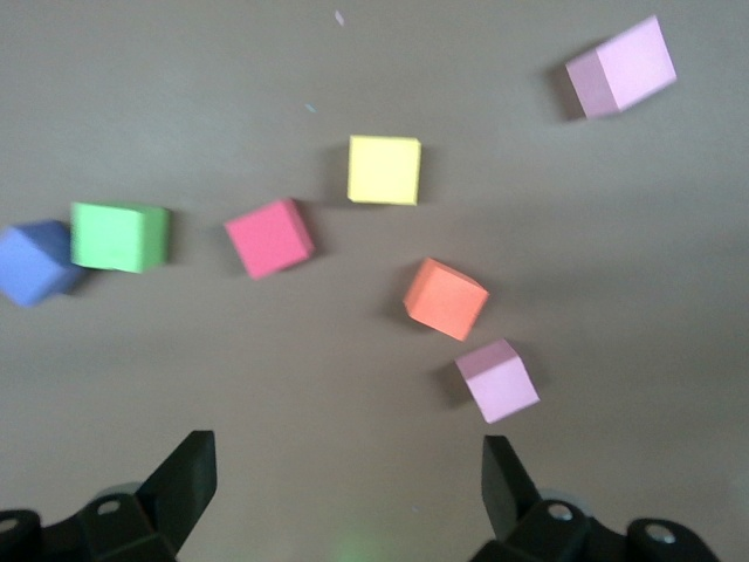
How far away from the fingertips is the pink block?
Answer:
362 mm
